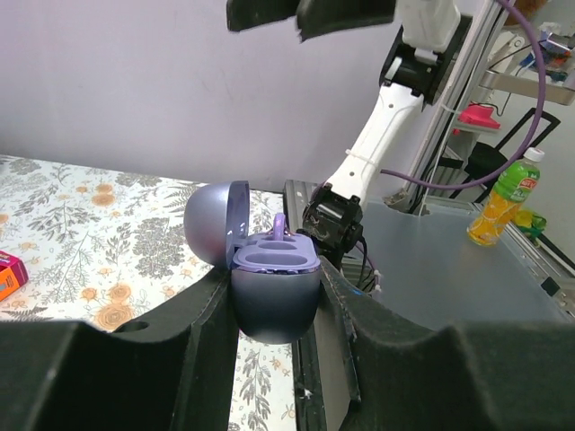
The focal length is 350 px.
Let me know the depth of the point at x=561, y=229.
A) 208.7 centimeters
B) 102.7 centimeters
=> A
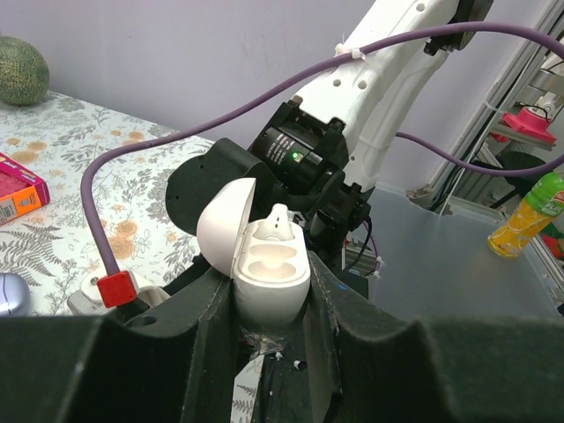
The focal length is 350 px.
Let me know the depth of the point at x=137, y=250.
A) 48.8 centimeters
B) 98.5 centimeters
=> A
